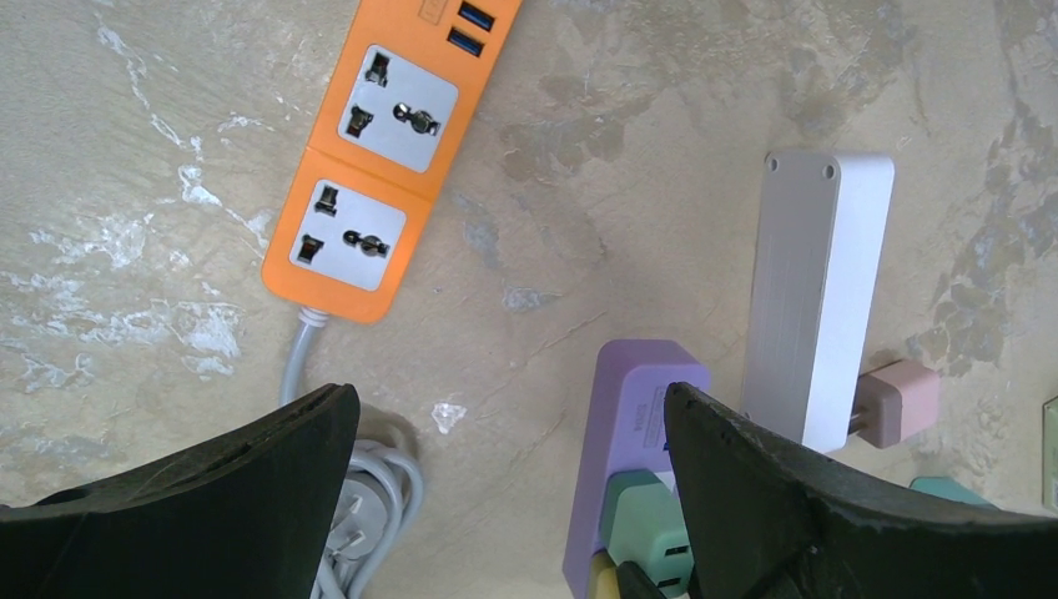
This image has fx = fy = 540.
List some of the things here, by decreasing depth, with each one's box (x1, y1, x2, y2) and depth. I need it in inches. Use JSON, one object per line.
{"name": "pink charger plug", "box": [850, 361, 939, 448], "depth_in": 12.5}
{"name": "purple power strip", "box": [563, 339, 710, 599], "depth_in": 10.3}
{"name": "white rectangular box", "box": [742, 151, 895, 453], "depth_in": 9.4}
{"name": "white rectangular box", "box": [289, 180, 407, 291], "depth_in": 7.9}
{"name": "orange power strip", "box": [262, 0, 522, 323], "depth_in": 7.4}
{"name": "white rectangular box", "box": [338, 45, 458, 173], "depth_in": 7.4}

